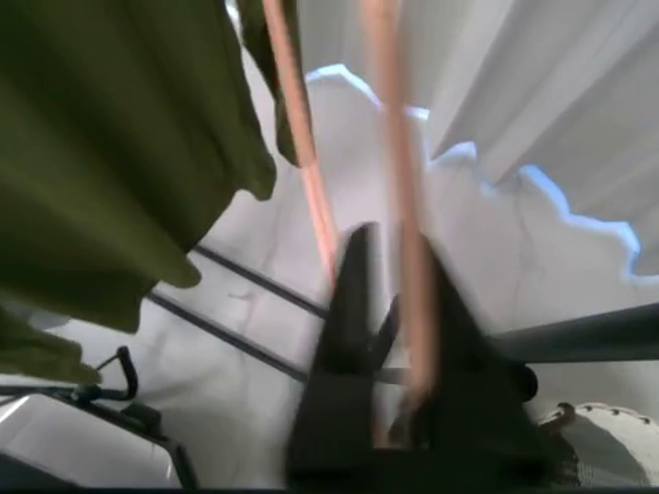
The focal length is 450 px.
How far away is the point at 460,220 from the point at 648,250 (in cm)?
49.5

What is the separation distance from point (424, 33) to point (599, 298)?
2.623 ft

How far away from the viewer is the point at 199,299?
41.17 inches

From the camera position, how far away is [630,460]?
0.708m

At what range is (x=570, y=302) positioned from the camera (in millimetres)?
1110

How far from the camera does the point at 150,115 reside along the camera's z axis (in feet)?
1.297

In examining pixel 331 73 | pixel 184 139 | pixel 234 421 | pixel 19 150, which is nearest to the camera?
pixel 19 150

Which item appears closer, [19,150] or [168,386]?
[19,150]

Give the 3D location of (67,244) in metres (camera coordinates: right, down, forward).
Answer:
(-0.234, -0.002, 0.402)

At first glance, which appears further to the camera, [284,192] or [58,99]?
[284,192]

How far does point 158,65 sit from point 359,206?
78.8 cm

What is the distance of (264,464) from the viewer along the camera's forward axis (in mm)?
959

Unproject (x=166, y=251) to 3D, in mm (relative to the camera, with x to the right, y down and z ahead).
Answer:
(-189, 5, 520)

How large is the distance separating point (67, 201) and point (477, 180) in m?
1.023

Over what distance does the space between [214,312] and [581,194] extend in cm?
94.7

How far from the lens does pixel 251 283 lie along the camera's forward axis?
1060 mm

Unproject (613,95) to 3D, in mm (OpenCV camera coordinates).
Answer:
(531, -285, 800)

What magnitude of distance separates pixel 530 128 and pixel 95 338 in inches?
41.70

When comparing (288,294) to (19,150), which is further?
(288,294)

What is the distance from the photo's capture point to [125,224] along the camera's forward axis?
42.9 centimetres

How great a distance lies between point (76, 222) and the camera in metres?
0.381

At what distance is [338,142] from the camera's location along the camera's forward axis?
1.181 meters

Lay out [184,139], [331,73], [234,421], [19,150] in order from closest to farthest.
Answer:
1. [19,150]
2. [184,139]
3. [234,421]
4. [331,73]
